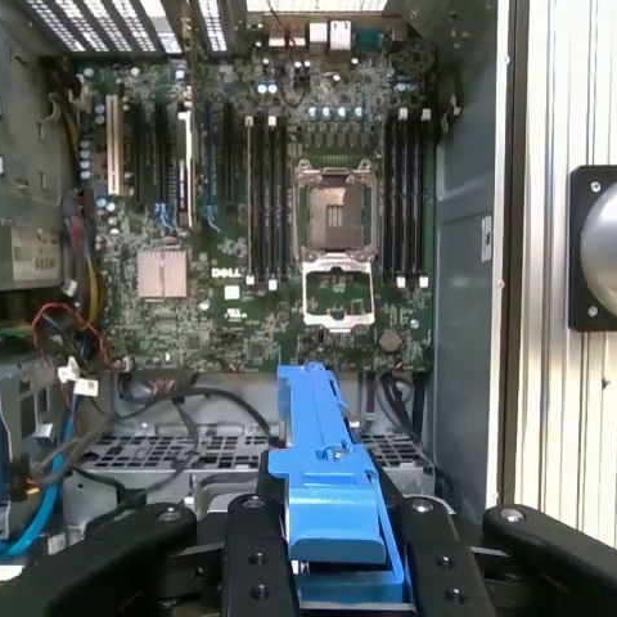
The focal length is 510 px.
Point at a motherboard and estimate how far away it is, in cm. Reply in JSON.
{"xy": [257, 180], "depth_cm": 46.1}
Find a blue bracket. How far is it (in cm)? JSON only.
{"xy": [337, 510], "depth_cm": 10.8}
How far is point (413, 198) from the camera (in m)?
0.465
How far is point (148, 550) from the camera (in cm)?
9.8
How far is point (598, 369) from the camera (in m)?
0.511
